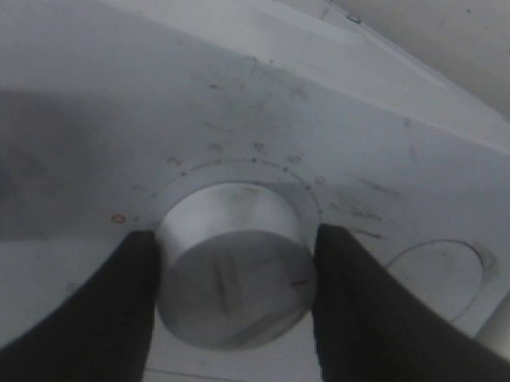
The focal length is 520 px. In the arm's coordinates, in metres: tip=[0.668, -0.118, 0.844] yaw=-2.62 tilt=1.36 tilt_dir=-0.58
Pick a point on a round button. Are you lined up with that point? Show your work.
Round button: at (437, 282)
Where the gripper would land if it went straight down: (232, 266)
Offset right in the image ≈ -0.003 m
Offset up in the image ≈ 0.010 m (measured parallel to the ground, though from here the point appears below the landing spot)
Image right, in the arm's axes = (cos(yaw), sin(yaw)) = (cos(-2.62), sin(-2.62)) = (-0.867, -0.498)
Image up, in the arm's axes = (-sin(yaw), cos(yaw)) = (0.498, -0.867)
Move = offset right × image right + offset up × image up = -0.003 × (-0.867, -0.498) + 0.010 × (0.498, -0.867) = (0.008, -0.007) m
Target = tip + move = (0.668, -0.118) + (0.008, -0.007) = (0.676, -0.125) m
Length of the move = √(0.008² + (-0.007)²) = 0.011 m
Lined up (within 0.02 m)? 0.011 < 0.02, so yes
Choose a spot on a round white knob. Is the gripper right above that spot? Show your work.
Round white knob: at (232, 247)
Where the gripper would land if it went straight down: (232, 266)
Offset right in the image ≈ 0.011 m
Offset up in the image ≈ -0.002 m
Image right, in the arm's axes = (cos(yaw), sin(yaw)) = (cos(-2.62), sin(-2.62)) = (-0.867, -0.498)
Image up, in the arm's axes = (-sin(yaw), cos(yaw)) = (0.498, -0.867)
Move = offset right × image right + offset up × image up = 0.011 × (-0.867, -0.498) + (-0.002) × (0.498, -0.867) = (-0.011, -0.004) m
Target = tip + move = (0.668, -0.118) + (-0.011, -0.004) = (0.657, -0.122) m
Length of the move = √((-0.011)² + (-0.004)²) = 0.012 m
Lined up (within 0.02 m)? 0.012 < 0.02, so yes
